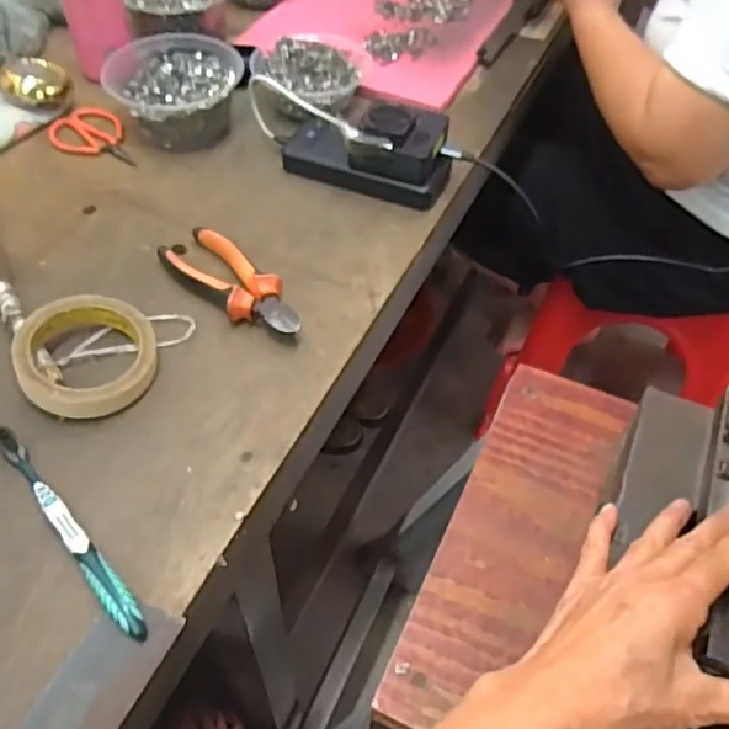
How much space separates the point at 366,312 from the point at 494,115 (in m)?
0.32

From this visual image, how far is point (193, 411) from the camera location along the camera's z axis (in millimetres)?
513

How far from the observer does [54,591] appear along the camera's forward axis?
42.5cm

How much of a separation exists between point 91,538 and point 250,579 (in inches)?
5.23

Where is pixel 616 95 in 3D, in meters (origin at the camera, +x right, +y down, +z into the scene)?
(0.272, -0.291, 0.760)

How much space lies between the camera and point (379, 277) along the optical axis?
605mm

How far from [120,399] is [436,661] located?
0.28 metres

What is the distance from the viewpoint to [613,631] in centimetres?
33.0

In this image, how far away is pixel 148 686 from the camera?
0.39 m

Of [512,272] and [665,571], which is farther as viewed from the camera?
[512,272]

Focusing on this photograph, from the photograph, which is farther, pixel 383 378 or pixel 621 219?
pixel 383 378

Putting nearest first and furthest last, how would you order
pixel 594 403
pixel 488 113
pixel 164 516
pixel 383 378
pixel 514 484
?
pixel 164 516 < pixel 514 484 < pixel 594 403 < pixel 488 113 < pixel 383 378

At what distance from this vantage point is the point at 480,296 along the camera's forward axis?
148.2 cm

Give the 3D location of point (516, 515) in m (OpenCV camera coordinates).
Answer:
(0.111, 0.110, 0.511)

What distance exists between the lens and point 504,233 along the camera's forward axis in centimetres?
107.3

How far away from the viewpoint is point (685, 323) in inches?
39.36

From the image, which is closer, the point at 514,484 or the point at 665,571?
the point at 665,571

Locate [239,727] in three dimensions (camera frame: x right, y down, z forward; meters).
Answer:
(-0.154, 0.447, 0.867)

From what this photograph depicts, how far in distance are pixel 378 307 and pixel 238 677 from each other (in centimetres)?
42.5

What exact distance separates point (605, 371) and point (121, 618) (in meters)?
1.23

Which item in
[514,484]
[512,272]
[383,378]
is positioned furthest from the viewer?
[383,378]

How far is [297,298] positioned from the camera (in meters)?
0.59

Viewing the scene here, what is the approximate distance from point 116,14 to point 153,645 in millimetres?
660
